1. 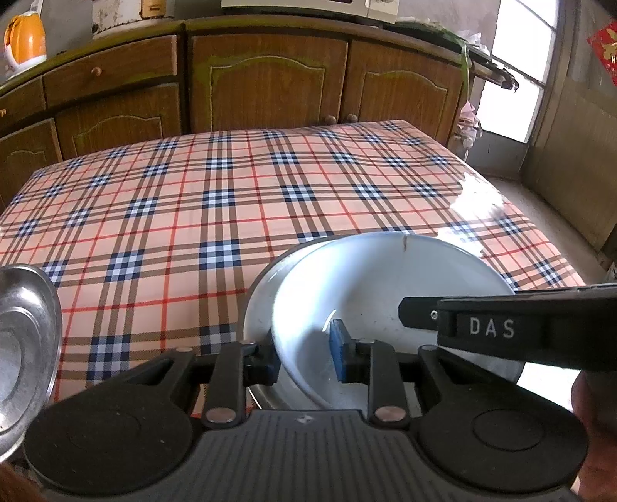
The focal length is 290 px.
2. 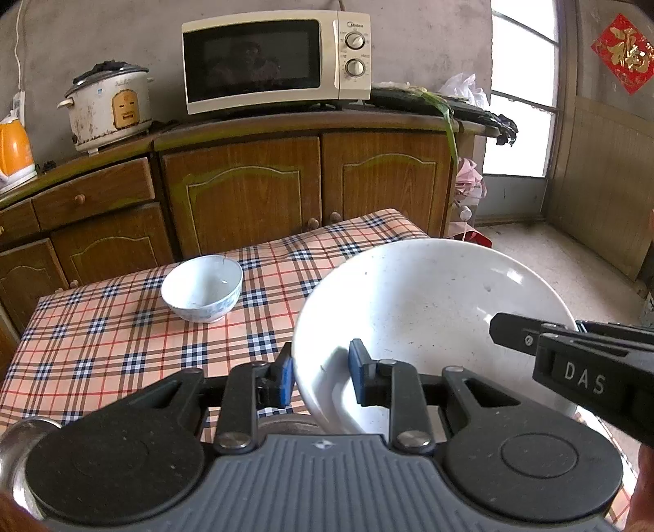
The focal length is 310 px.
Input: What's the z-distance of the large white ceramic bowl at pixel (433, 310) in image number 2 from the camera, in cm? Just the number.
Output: 19.0
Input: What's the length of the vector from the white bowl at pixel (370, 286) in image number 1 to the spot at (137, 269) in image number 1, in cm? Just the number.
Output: 20.7
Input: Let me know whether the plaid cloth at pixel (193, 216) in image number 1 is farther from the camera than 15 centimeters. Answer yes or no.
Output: yes
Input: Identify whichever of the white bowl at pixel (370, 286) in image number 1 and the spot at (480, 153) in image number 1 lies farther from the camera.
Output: spot at (480, 153) in image number 1
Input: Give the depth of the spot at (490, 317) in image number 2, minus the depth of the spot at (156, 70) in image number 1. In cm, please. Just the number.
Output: -28.5
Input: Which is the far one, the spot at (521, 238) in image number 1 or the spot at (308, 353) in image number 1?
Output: spot at (521, 238) in image number 1
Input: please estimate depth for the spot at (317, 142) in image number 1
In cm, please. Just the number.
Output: 46.2
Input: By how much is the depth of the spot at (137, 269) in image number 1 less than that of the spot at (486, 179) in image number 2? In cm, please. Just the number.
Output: 138.2
